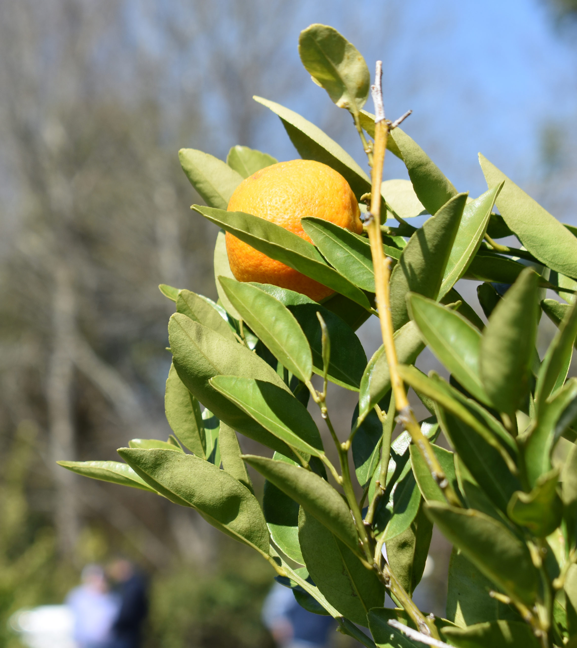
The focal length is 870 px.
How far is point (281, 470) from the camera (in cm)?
32.9
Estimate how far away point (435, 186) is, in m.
0.40
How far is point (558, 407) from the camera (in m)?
0.30
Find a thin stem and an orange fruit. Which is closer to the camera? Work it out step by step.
Thin stem: at (386, 313), depth ~ 34.3 cm
Orange fruit: at (286, 212), depth ~ 42.5 cm
Compare the depths: 34.3 < 42.5
Closer to the camera: thin stem
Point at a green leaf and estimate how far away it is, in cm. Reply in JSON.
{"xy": [283, 249], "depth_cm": 37.9}
